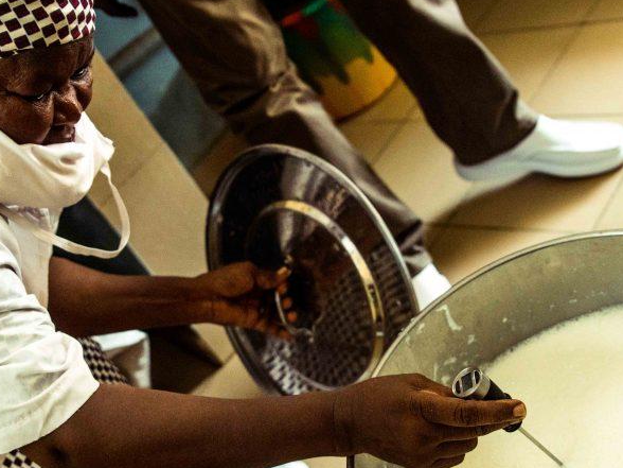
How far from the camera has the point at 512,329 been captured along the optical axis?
125cm

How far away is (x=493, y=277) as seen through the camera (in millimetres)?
1178

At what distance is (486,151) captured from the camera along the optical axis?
2.15 meters

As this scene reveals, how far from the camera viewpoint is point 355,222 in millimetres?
1501

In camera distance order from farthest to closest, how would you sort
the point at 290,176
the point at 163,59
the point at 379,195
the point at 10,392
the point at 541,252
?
the point at 163,59
the point at 379,195
the point at 290,176
the point at 541,252
the point at 10,392

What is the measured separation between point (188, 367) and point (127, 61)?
3.06ft

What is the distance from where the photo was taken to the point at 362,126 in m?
2.80

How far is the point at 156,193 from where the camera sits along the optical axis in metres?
2.11

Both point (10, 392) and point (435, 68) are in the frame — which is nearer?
point (10, 392)

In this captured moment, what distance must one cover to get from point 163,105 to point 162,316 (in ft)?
4.29

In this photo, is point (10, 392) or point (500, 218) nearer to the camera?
point (10, 392)

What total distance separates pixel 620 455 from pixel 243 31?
3.72ft

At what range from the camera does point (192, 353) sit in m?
2.21

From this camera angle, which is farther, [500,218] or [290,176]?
[500,218]

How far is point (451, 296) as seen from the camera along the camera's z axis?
1.15 m

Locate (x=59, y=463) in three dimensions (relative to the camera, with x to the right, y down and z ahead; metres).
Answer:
(-0.29, 0.26, 1.09)

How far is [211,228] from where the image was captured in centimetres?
170

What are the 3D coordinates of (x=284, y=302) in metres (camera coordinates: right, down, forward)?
(-0.04, 0.11, 1.56)

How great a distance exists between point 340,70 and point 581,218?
0.95 metres

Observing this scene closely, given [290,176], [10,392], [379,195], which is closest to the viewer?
[10,392]

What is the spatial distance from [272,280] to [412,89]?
2.54ft

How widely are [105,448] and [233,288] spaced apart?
519 mm

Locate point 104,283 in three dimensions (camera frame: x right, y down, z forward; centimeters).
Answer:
(-35, 8, 161)
